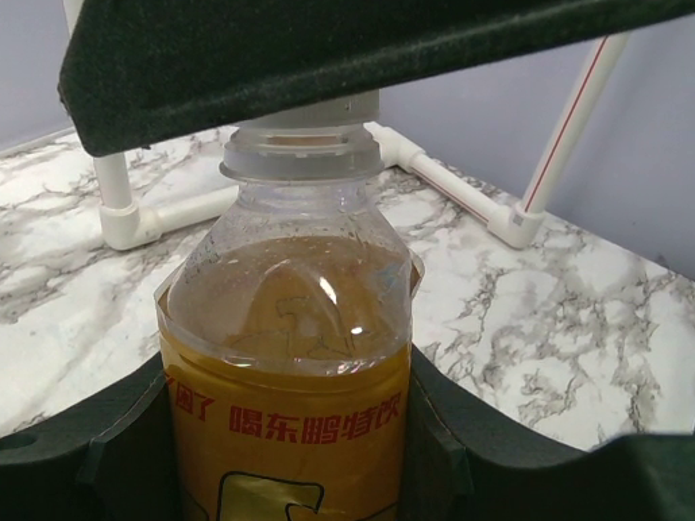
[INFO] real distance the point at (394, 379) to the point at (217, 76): 5.9 centimeters
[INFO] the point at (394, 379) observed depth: 9.7 centimeters
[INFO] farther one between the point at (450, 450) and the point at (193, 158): The point at (193, 158)
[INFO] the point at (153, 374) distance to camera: 10.7 centimeters
